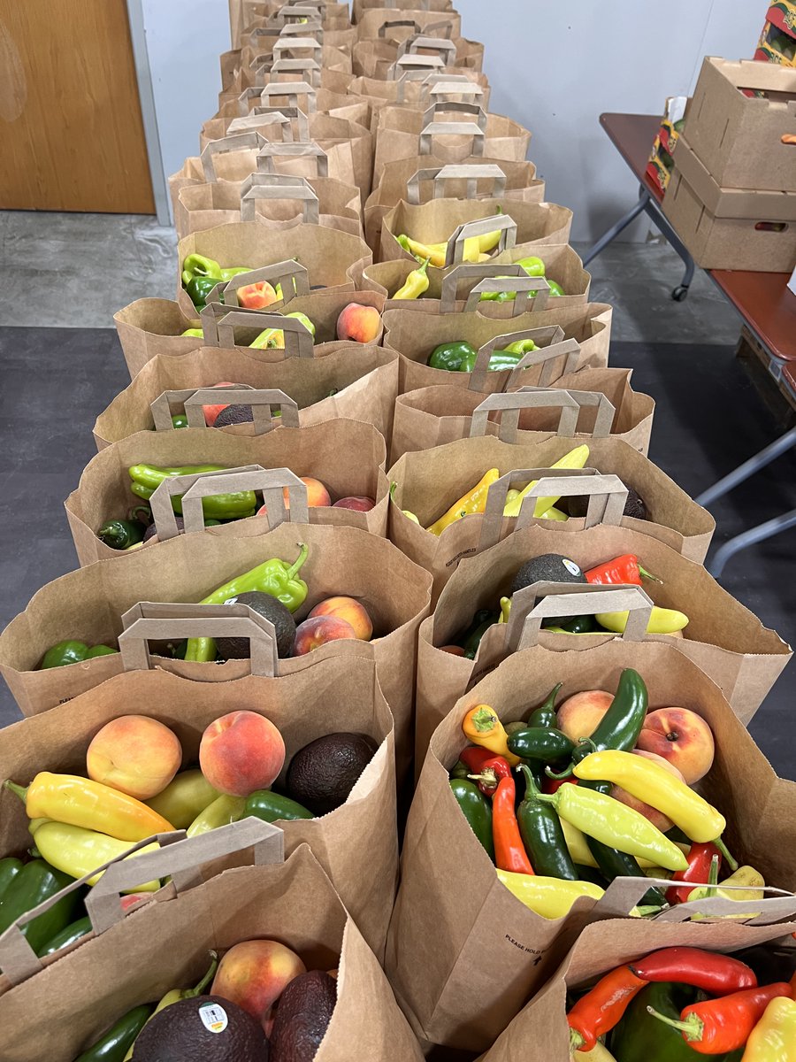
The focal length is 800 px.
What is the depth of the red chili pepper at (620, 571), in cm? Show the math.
Edges: (584, 576), (656, 577)
Real span ≈ 10.2 cm
Span in the image = √((656 - 584)² + (577 - 576)²) = 72 px
Depth = focal length × real span / span in the image = 800 × 10.2 / 72 = 113.3 cm
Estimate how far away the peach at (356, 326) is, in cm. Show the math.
Edges: (336, 323), (381, 323)
Real span ≈ 8.7 cm
Span in the image = 381 - 336 = 45 px
Depth = focal length × real span / span in the image = 800 × 8.7 / 45 = 154.7 cm
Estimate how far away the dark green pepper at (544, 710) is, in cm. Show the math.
Edges: (558, 683), (553, 728)
Real span ≈ 5.4 cm
Span in the image = √((558 - 553)² + (728 - 683)²) = 45 px
Depth = focal length × real span / span in the image = 800 × 5.4 / 45 = 96.0 cm
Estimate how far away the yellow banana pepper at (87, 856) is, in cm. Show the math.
Edges: (31, 823), (159, 848)
Real span ≈ 13.0 cm
Span in the image = √((159 - 31)² + (848 - 823)²) = 130 px
Depth = focal length × real span / span in the image = 800 × 13.0 / 130 = 80.0 cm
